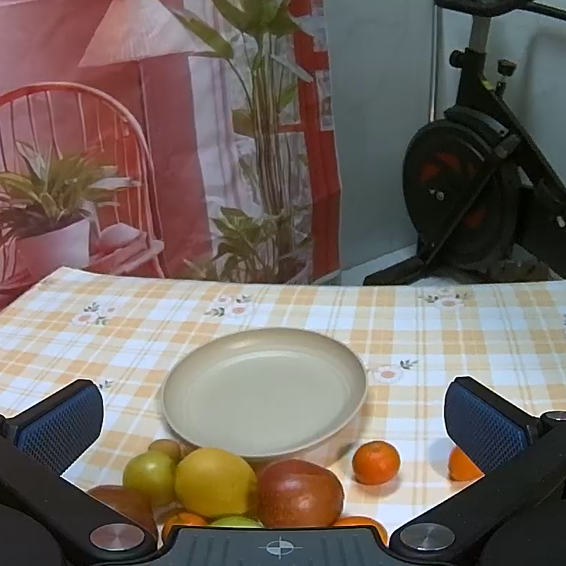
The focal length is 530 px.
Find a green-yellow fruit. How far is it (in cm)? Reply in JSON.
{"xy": [150, 474], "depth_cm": 37.5}
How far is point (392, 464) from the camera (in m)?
0.382
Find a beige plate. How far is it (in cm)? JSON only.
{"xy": [276, 391], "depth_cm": 51.2}
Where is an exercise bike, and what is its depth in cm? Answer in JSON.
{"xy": [483, 194], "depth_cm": 143.6}
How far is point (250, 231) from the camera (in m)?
1.166
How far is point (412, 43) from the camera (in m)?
1.682
